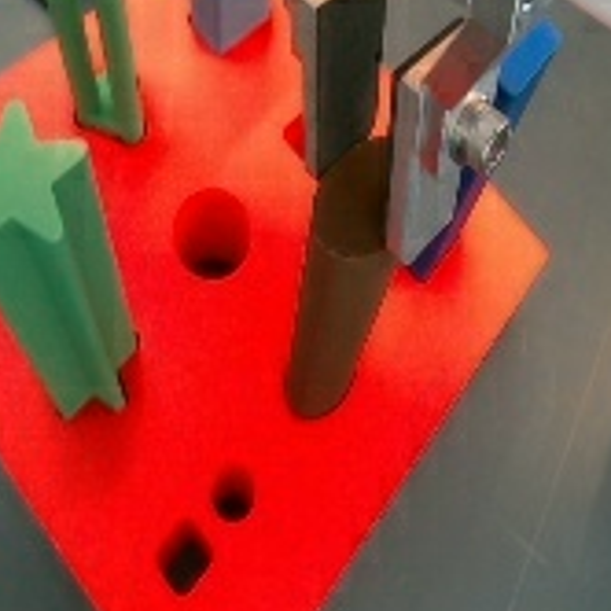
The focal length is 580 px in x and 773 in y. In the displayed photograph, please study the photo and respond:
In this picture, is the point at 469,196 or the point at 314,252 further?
the point at 469,196

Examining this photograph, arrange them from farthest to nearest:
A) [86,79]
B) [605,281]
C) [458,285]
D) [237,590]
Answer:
[605,281], [458,285], [86,79], [237,590]

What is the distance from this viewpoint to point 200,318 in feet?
0.822

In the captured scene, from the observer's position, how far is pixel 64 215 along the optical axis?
0.516 ft

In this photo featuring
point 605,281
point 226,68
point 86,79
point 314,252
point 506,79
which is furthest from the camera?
point 605,281

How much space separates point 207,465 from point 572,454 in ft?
0.650

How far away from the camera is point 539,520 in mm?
290

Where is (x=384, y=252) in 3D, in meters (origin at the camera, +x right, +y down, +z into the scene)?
(0.020, -0.010, 0.145)

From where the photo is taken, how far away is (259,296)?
25.7 cm

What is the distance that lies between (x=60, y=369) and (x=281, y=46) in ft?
0.571

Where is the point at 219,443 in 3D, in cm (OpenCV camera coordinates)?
(-3.4, 4.2, 23.4)

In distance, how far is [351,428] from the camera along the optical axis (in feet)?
0.798

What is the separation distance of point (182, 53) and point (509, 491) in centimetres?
23.8

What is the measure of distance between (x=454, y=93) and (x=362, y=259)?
4.9 centimetres

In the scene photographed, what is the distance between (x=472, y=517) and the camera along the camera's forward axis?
0.287 metres

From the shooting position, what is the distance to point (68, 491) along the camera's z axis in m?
0.221

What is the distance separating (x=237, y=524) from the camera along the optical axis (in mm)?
225

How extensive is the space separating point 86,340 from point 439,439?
0.185 meters

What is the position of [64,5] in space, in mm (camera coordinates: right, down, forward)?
(-92, -86, 224)

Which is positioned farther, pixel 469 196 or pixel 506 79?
pixel 469 196

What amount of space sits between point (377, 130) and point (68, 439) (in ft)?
0.592

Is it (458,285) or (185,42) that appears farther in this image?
(185,42)

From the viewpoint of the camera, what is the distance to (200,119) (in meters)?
0.284
